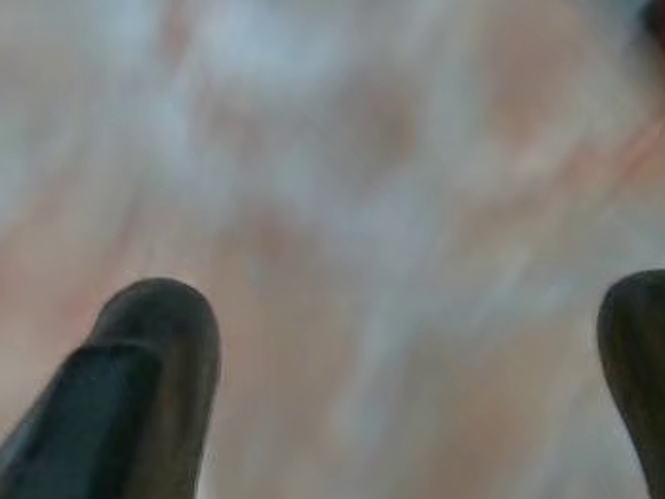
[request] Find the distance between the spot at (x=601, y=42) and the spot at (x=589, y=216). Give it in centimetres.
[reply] About 12.4 centimetres apart.
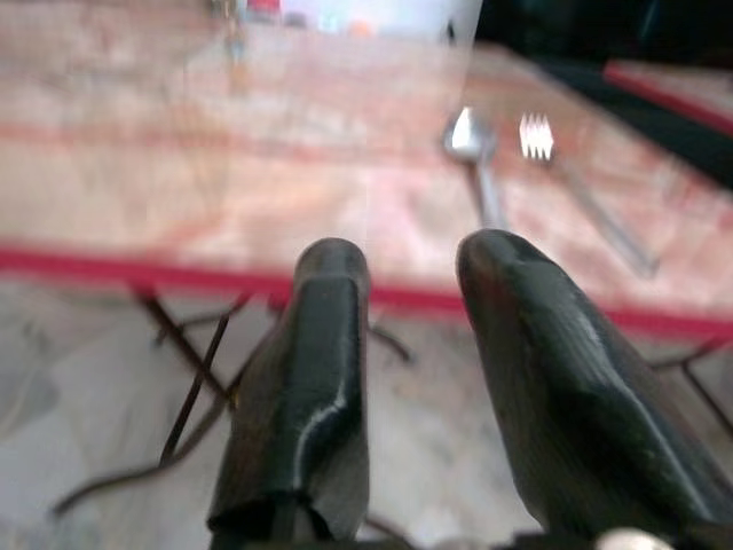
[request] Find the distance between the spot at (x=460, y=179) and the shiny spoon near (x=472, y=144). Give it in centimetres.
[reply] About 3.8 centimetres apart.
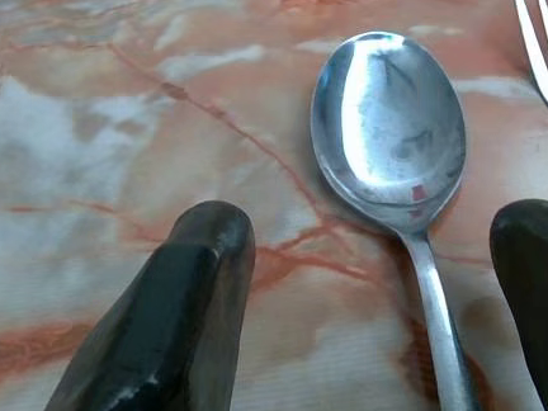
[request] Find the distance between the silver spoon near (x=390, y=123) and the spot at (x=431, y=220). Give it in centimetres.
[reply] About 3.0 centimetres apart.
